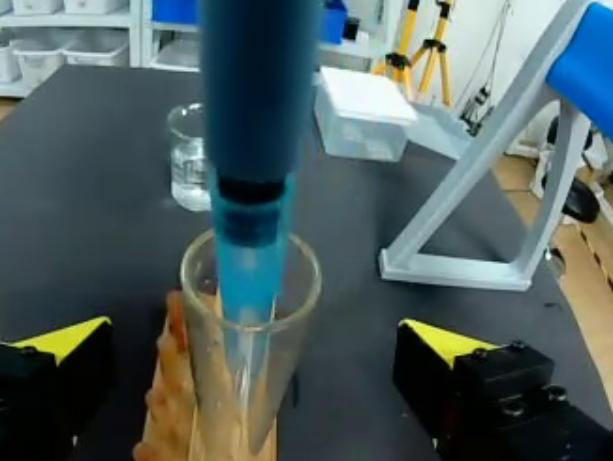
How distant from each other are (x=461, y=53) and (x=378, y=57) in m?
0.86

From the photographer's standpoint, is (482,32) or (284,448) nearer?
(284,448)

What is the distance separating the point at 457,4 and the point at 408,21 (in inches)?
32.32

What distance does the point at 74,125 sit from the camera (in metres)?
0.43

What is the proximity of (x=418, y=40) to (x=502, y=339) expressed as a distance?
2145mm

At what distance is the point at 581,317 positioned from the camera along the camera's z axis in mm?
1433

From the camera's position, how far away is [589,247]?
1.82 metres

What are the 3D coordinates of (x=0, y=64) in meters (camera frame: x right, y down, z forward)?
(-1.675, -0.880, 1.566)

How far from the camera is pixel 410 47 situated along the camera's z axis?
6.767 feet

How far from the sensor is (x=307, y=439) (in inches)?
9.07

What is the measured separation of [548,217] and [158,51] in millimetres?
1933

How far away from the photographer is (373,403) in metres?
0.26

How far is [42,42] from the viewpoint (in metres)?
1.64

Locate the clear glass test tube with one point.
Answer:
(247, 396)

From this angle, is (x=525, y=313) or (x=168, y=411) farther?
(x=525, y=313)

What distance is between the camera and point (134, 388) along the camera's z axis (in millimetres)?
229

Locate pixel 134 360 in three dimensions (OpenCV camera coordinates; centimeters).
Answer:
(-11.4, 9.2, 24.3)

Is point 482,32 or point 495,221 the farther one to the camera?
point 482,32
